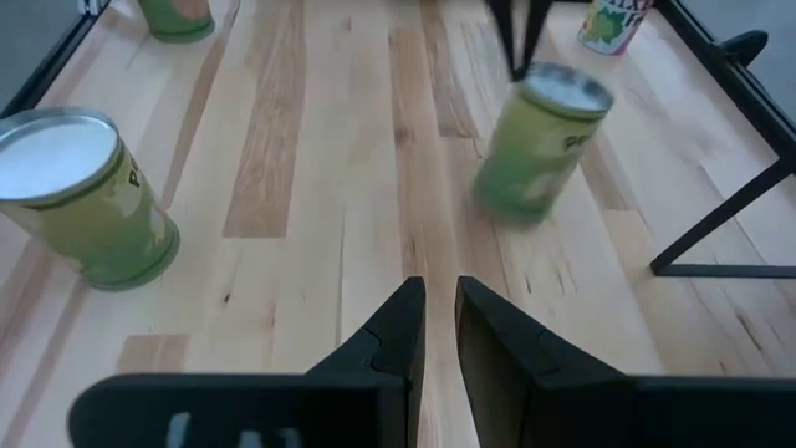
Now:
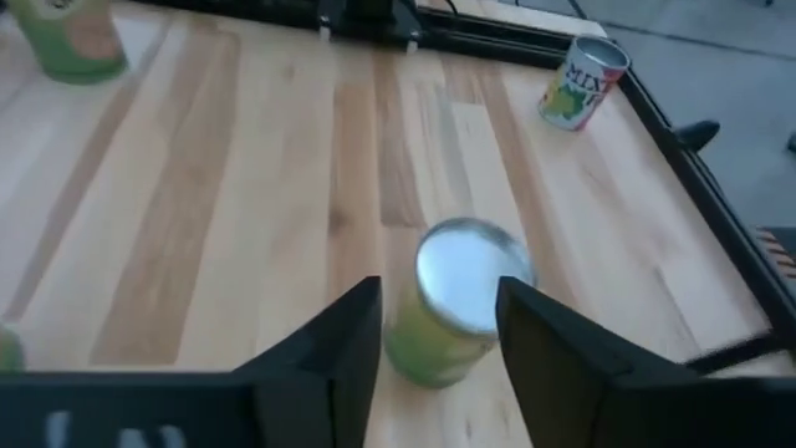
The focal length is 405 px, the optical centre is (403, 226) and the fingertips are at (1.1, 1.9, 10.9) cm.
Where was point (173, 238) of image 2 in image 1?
[270, 151]
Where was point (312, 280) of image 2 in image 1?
[385, 179]
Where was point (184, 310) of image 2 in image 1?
[287, 200]
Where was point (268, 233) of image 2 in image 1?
[345, 146]
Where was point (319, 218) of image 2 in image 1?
[385, 134]
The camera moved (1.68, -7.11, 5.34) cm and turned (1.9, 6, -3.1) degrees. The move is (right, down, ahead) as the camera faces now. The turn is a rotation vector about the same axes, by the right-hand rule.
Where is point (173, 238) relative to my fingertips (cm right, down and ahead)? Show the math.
Same point in image 1: (270, 151)
Lens distortion: small
With the camera's turn undone = (270, 151) rotated by (-1.9, -6, 3.1) degrees = (226, 154)
Disparity in y = 154 - 238 = -84 px
Pixels from centre = 154 - 226 = -72 px
Depth = (focal length * move down - pixels from centre * move ahead) / disparity = (405 * (-7.11) - (-72) * 5.34) / (-84) = (-2879.55 - (-384.48)) / (-84) = -2495.07 / (-84) = 29.7 cm
Right of the camera: about -17.0 cm
Down from the camera: about 0.8 cm
Offset = (right, down, depth) - fingertips = (-17.0, 0.8, 29.7) - (1.1, 1.9, 10.9) = (-18.1, -1.1, 18.8) cm
Would the fingertips close on that exact spot? no
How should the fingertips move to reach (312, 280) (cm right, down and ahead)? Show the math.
Same point in image 1: (385, 179)
Lens distortion: small
With the camera's turn undone = (385, 179) rotated by (-1.9, -6, 3.1) degrees = (345, 190)
Disparity in y = 190 - 280 = -90 px
Pixels from centre = 190 - 226 = -36 px
Depth = (focal length * move down - pixels from centre * move ahead) / disparity = (405 * (-7.11) - (-36) * 5.34) / (-90) = (-2879.55 - (-192.24)) / (-90) = -2687.31 / (-90) = 29.9 cm
Right of the camera = (x - centre x) * depth / focal length = (312 - 403) * 29.9 / 405 = -6.7 cm
Down from the camera = (y - centre y) * depth / focal length = (280 - 226) * 29.9 / 405 = 4.0 cm
Offset = (right, down, depth) - fingertips = (-6.7, 4.0, 29.9) - (1.1, 1.9, 10.9) = (-7.8, 2.1, 19.0) cm
Would the fingertips close on that exact spot? no
